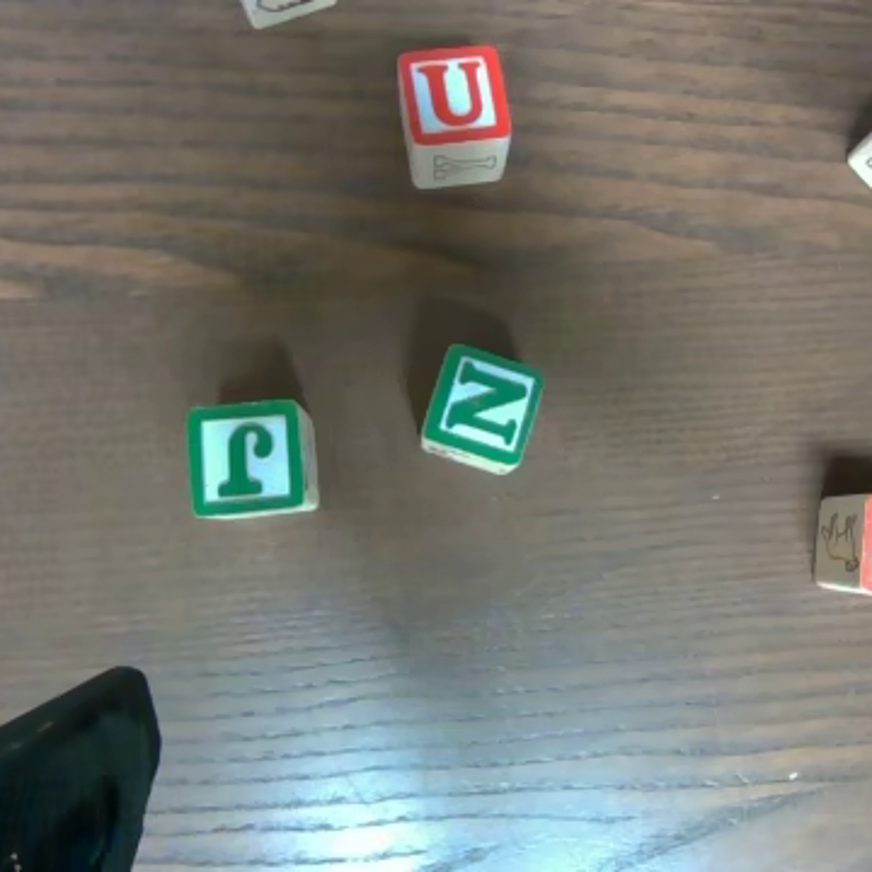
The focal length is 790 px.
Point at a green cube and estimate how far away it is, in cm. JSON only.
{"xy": [480, 422], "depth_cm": 22.3}
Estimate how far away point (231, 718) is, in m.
0.233
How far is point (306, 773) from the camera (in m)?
0.234
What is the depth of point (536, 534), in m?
0.252
